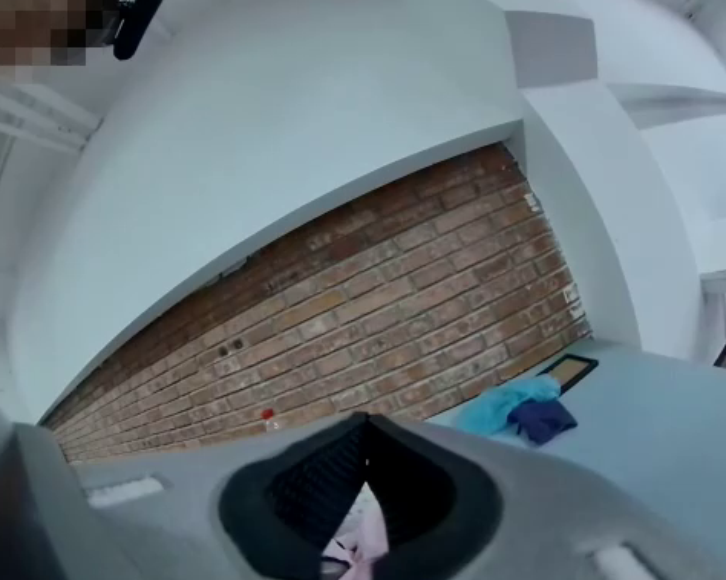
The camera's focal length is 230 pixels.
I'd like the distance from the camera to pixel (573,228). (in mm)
504 millimetres
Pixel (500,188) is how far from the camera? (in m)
0.615 metres
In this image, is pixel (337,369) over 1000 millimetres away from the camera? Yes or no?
No
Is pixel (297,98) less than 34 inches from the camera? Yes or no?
Yes
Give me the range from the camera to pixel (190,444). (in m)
0.708 metres
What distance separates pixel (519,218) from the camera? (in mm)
605 millimetres
